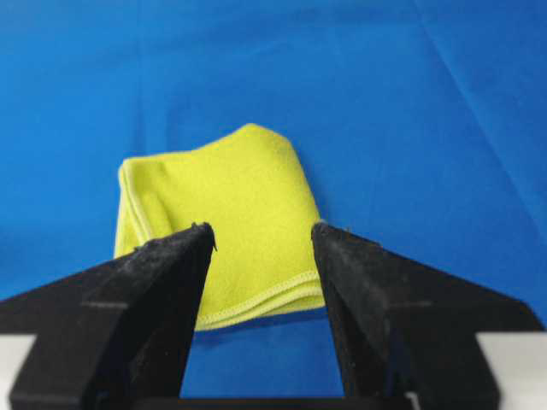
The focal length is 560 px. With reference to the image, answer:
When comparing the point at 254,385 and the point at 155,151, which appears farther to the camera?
the point at 155,151

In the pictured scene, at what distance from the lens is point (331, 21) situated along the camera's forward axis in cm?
56.9

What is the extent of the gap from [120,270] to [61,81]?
48.6 centimetres

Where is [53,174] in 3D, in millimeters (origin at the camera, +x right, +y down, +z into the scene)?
(-176, -31, 451)

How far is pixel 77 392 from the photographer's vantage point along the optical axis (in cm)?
7.7

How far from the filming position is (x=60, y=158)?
0.464 meters

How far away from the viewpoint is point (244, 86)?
510mm

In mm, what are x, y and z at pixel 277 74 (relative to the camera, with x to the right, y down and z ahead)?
(7, -129, 517)

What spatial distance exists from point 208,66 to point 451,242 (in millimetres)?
293

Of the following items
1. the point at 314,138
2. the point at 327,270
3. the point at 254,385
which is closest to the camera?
the point at 327,270

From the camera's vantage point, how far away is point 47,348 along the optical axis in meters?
0.078

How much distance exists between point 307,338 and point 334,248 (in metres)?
0.225

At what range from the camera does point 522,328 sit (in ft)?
0.258

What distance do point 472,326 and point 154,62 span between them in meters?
0.518

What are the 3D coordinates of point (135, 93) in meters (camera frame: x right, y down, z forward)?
(-0.125, -0.111, 0.517)

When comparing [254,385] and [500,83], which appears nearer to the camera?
[254,385]

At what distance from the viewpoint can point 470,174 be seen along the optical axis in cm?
41.1

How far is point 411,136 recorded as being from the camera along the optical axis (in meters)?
0.444

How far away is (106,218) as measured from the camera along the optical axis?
0.415m

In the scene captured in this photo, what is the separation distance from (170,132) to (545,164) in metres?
0.298

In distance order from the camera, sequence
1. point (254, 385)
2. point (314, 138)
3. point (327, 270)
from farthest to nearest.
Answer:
point (314, 138) > point (254, 385) > point (327, 270)

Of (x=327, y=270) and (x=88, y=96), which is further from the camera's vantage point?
(x=88, y=96)

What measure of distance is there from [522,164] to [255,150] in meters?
0.200
